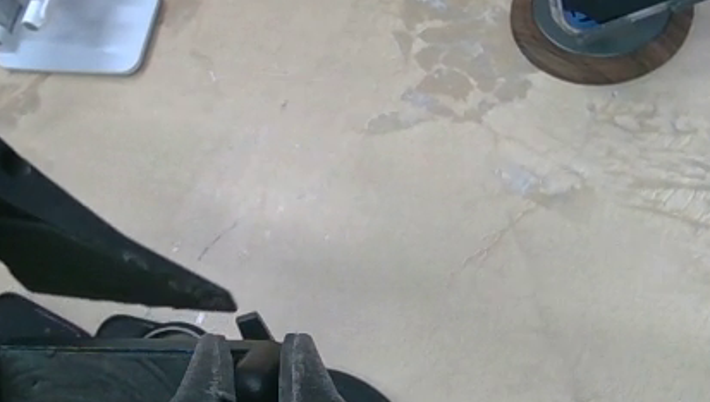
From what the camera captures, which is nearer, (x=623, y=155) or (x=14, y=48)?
(x=623, y=155)

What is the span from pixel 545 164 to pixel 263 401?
0.326 m

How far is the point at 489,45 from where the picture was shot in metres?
0.445

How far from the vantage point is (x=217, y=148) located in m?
0.443

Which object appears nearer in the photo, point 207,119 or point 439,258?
point 439,258

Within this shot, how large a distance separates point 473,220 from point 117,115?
0.755 ft

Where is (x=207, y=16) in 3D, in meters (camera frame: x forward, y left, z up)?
(0.488, 0.097, 0.119)

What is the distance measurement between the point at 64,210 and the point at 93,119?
0.282m

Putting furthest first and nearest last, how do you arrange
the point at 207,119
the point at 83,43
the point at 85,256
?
the point at 83,43 > the point at 207,119 > the point at 85,256

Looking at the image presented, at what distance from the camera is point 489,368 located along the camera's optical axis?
36.5 cm

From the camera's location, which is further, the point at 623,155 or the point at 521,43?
the point at 521,43

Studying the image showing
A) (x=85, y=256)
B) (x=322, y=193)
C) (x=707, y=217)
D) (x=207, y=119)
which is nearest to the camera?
(x=85, y=256)

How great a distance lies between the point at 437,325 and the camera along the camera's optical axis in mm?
378

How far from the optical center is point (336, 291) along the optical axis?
0.394m

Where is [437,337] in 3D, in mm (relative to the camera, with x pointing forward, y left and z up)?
(376, -40, -69)

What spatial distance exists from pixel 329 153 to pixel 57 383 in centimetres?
29.1

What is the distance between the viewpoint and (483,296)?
38.1 centimetres

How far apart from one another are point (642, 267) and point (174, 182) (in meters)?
0.256

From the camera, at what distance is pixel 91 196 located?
1.451ft

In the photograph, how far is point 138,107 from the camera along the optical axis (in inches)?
18.34

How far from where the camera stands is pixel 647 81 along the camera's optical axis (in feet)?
1.379

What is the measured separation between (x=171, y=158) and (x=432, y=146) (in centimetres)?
15.4

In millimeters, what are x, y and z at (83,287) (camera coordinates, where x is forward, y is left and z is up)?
(228, 87, -27)
